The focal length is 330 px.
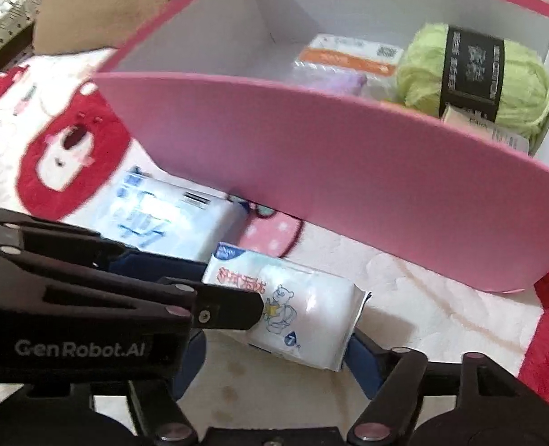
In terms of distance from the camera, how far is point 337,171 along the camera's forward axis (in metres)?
0.153

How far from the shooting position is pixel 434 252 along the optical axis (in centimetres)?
16.3

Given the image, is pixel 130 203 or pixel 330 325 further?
pixel 130 203

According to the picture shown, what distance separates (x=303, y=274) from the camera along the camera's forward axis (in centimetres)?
15.3

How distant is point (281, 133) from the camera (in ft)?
0.491

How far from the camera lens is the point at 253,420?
15.3 centimetres

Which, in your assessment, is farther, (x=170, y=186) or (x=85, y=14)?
(x=85, y=14)

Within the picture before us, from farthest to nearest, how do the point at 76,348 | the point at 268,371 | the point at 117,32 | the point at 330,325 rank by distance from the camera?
the point at 117,32 → the point at 268,371 → the point at 330,325 → the point at 76,348

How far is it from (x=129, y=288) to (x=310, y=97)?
92 mm

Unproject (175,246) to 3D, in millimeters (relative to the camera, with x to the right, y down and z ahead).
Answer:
(-65, 14, 213)

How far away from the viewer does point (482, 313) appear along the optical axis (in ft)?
0.518

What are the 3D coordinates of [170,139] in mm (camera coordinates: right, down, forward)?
(-68, -56, 211)

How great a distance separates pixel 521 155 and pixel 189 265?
15.6cm

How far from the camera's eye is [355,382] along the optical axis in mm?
155

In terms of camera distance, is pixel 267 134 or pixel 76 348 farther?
pixel 267 134

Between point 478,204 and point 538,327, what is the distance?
0.322 ft

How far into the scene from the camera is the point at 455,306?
0.165m

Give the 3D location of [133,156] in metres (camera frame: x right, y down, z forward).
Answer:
(-0.131, -0.065, 0.292)

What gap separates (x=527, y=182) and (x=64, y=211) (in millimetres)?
341

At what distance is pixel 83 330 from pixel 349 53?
0.887 ft

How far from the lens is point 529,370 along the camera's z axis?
130 millimetres

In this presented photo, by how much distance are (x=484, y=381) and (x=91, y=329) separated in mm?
99

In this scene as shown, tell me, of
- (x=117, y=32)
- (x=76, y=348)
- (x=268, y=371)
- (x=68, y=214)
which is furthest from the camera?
(x=117, y=32)
